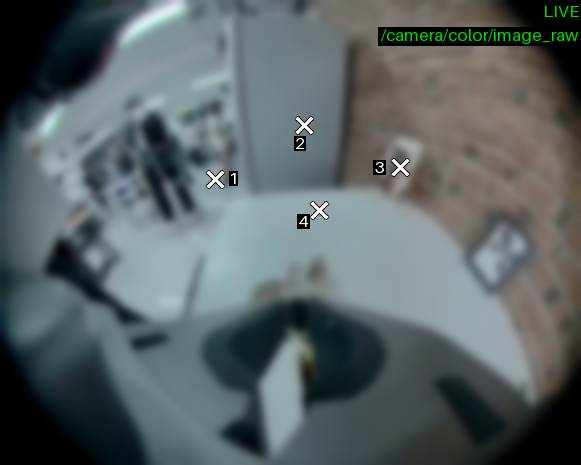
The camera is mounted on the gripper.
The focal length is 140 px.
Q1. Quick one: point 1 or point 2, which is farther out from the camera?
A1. Point 1

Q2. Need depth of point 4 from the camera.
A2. 33.7 cm

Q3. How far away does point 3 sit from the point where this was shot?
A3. 30.6 cm

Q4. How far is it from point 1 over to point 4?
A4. 310.1 cm

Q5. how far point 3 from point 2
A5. 49.6 cm

